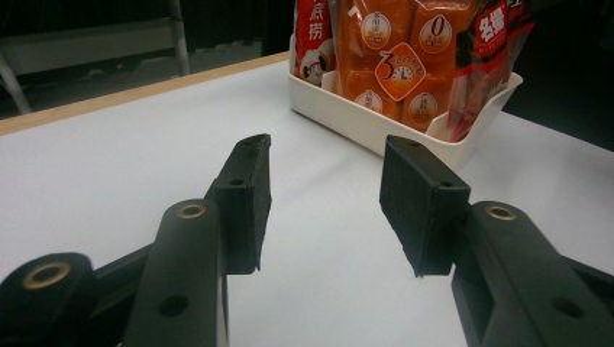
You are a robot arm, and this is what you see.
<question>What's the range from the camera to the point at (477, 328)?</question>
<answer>About 0.068 meters.</answer>
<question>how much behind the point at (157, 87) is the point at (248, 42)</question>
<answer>About 2.148 meters.</answer>
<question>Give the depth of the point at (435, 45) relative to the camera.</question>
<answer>About 0.338 meters.</answer>
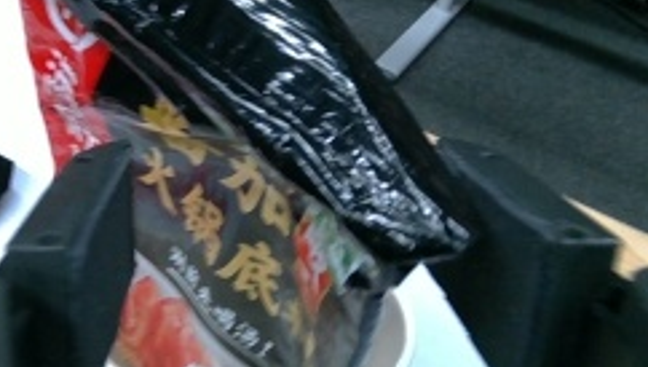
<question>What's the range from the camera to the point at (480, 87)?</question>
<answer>About 1.528 meters.</answer>
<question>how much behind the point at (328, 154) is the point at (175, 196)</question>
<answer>About 0.062 meters.</answer>
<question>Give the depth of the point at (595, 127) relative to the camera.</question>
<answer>About 1.501 meters.</answer>
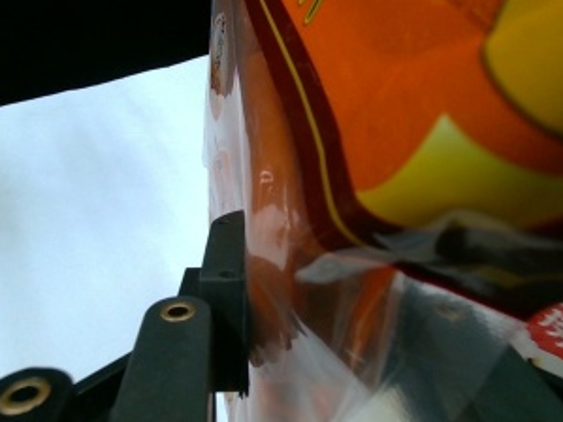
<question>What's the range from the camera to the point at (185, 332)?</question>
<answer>About 0.067 meters.</answer>
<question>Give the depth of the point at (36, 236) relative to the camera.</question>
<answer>About 0.369 meters.</answer>
